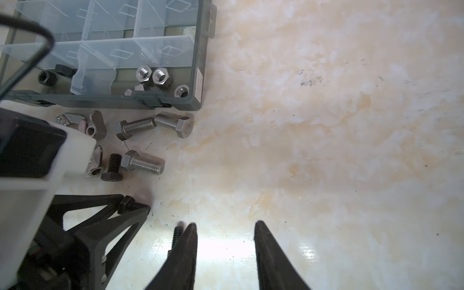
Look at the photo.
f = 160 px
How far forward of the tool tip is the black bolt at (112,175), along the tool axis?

~11.1 centimeters

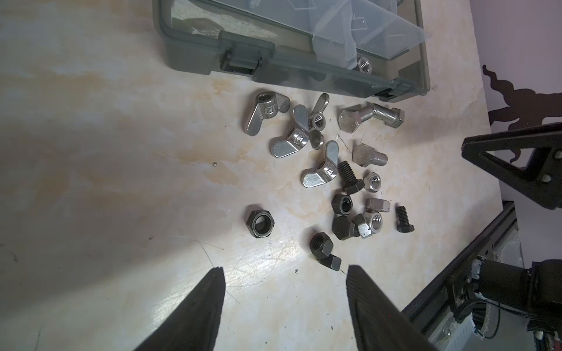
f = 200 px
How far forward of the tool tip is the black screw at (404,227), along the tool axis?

~14.1 centimeters

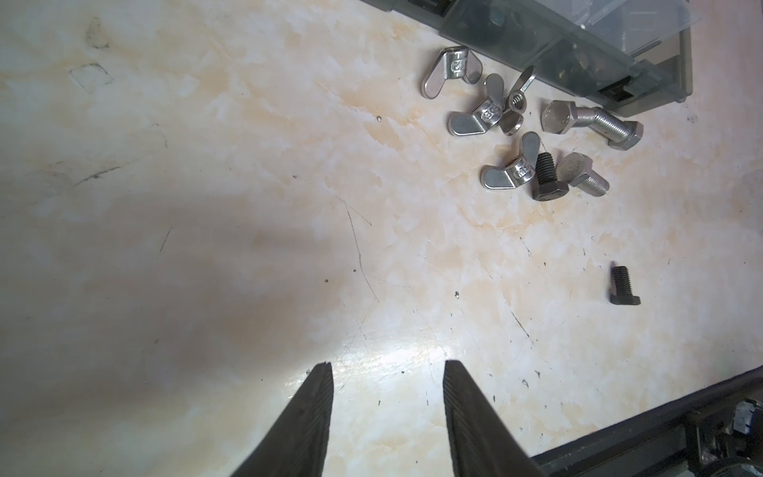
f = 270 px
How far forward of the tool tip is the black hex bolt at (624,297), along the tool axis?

~12.5 centimeters

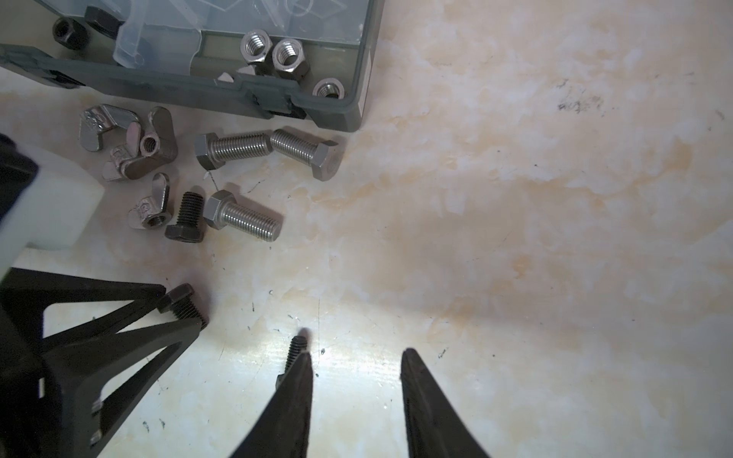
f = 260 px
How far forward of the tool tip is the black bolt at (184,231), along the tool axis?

~10.2 centimeters

